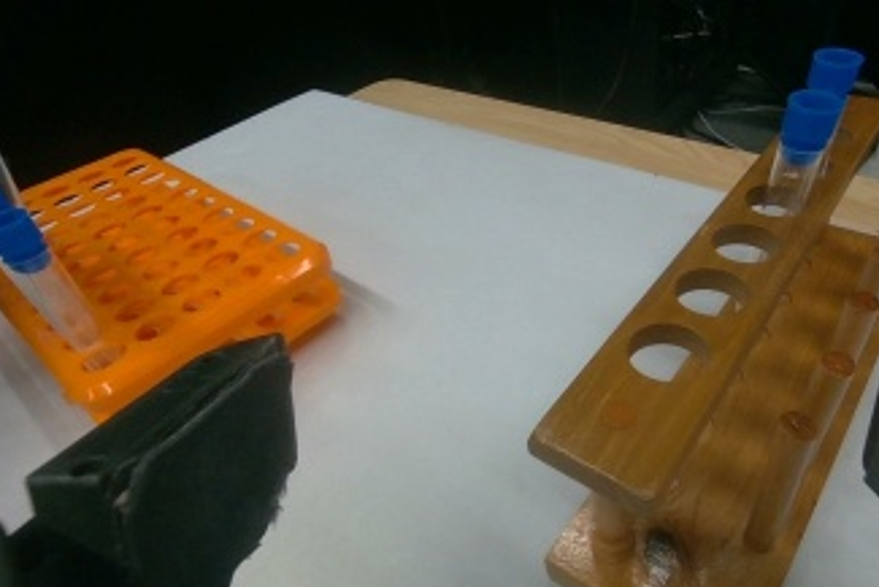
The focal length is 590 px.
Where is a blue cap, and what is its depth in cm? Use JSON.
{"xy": [6, 231], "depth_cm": 20.0}
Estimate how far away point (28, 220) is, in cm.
20.3
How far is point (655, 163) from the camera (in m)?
0.459
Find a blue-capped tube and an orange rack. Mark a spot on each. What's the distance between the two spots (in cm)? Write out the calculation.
Blue-capped tube: at (812, 114), depth ≈ 17.9 cm
Orange rack: at (198, 277), depth ≈ 28.7 cm
Gap across the image ≈ 25.0 cm
Depth gap = 28.7 - 17.9 = 10.8 cm
Total distance = √(gap across the image² + depth gap²) = √(25.0² + 10.8²) = 27.2 cm
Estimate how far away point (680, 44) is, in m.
1.663
